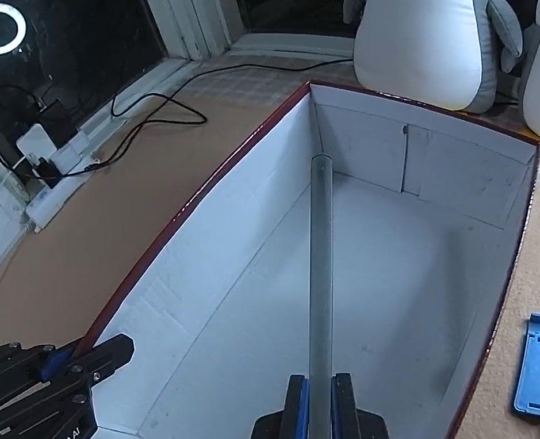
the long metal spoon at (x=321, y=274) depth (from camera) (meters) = 0.155
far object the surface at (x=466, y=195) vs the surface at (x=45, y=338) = surface at (x=45, y=338)
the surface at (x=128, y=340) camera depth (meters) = 0.198
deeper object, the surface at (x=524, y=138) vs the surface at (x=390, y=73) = surface at (x=390, y=73)
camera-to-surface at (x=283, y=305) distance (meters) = 0.267
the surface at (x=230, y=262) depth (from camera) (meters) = 0.276
